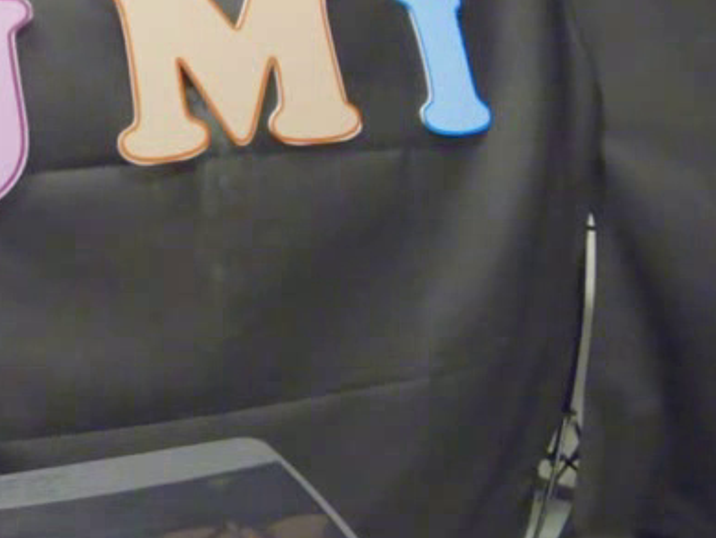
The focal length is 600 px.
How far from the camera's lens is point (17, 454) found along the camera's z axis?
63.9 cm

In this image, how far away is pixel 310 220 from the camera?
78.3cm

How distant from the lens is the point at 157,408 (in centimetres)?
71.5

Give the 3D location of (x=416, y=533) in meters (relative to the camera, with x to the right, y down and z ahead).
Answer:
(0.144, 0.511, 0.979)

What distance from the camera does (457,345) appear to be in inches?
36.66

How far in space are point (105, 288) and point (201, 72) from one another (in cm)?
31.9

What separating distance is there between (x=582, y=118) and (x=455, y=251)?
45.2 cm

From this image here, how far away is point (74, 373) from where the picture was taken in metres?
0.66

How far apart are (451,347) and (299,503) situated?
19.31 inches

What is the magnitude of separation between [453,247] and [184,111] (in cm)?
45.7

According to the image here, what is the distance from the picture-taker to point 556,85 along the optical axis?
1.02 m

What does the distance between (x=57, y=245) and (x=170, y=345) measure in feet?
0.65

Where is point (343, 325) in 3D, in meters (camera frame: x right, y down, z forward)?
(-0.019, 0.087, 0.831)

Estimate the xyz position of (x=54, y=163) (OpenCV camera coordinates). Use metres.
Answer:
(-0.331, -0.144, 0.607)

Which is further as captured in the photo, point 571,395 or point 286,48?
point 571,395

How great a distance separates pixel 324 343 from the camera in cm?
82.0

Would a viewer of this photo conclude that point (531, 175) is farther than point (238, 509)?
Yes

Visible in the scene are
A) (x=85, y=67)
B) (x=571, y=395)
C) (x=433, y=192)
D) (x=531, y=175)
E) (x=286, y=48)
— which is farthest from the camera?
(x=571, y=395)

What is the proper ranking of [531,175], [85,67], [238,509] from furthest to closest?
1. [531,175]
2. [85,67]
3. [238,509]

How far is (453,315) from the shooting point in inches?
36.22

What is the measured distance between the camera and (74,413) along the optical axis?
0.67m

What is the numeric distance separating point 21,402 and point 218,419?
0.853 ft

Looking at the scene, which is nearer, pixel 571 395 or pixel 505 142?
pixel 505 142
